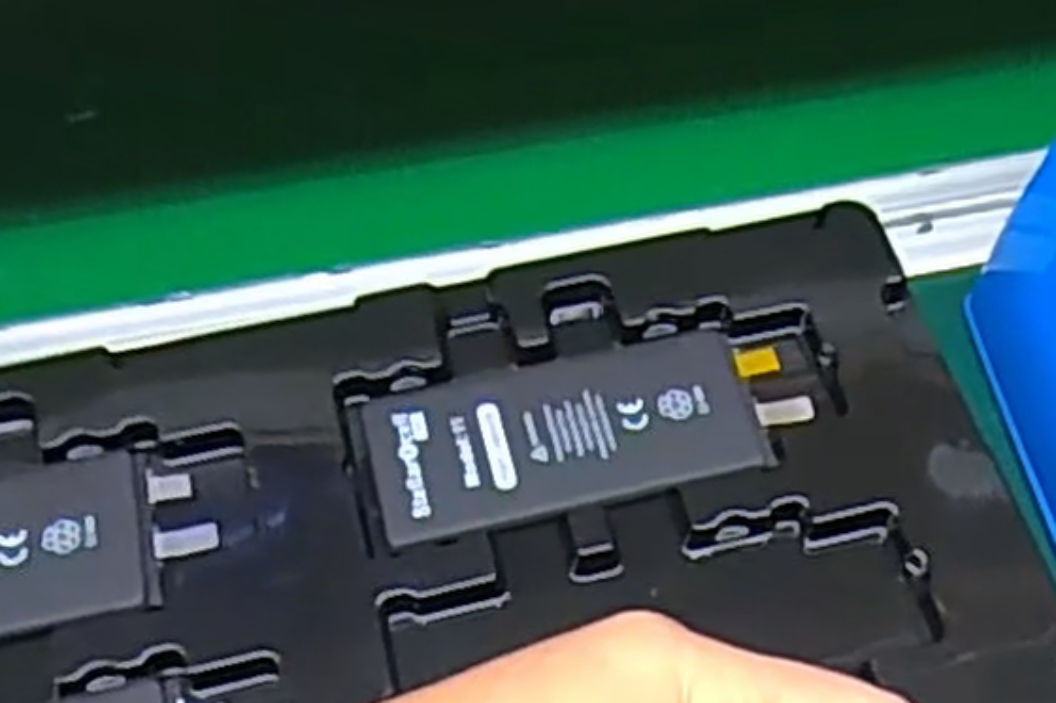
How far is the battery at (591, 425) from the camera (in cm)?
34.4
